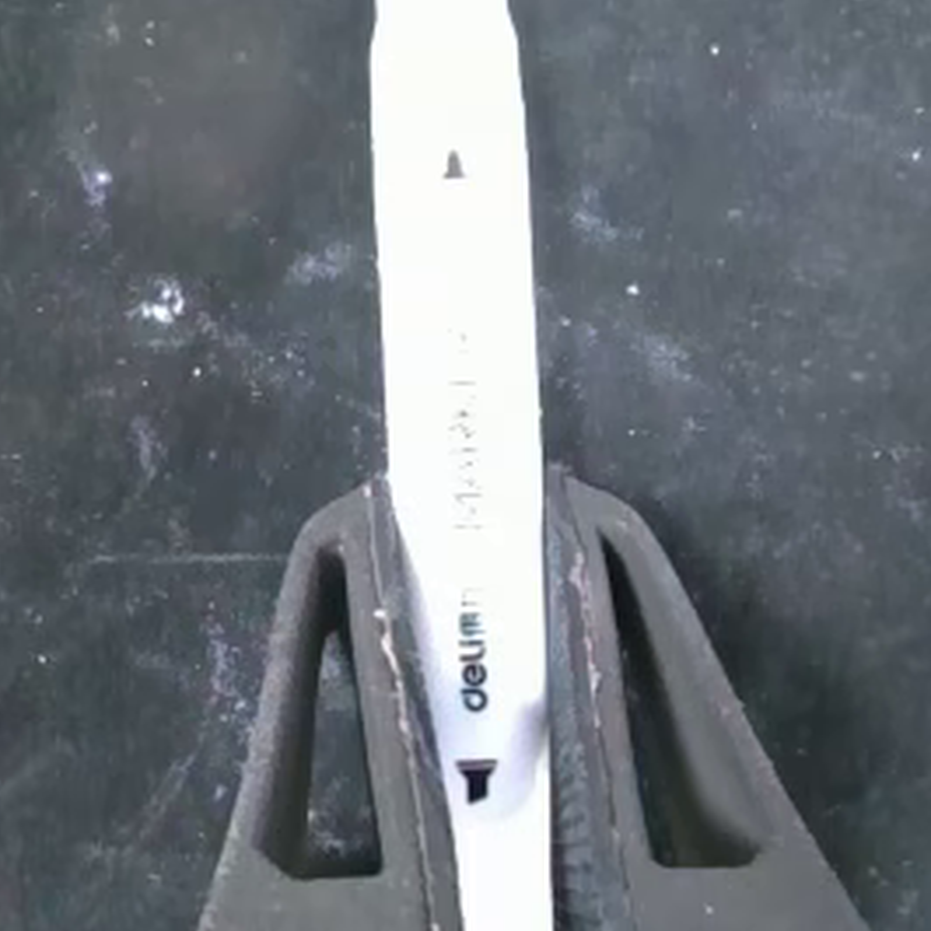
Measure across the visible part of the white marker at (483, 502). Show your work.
Actual span ≈ 1.4 cm
Edge pixels: (394, 507), (541, 500)
Span in the image = √((541 - 394)² + (507 - 500)²) = 147 px
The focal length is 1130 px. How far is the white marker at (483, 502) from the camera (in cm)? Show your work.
Distance from the camera = focal length × actual span / span in the image = 1130 × 1.4 / 147 = 10.8 cm
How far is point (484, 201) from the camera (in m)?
0.109
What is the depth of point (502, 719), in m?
0.105
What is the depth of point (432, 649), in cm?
10.6
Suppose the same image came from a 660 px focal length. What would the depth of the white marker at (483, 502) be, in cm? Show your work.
Distance from the camera = focal length × actual span / span in the image = 660 × 1.4 / 147 = 6.3 cm
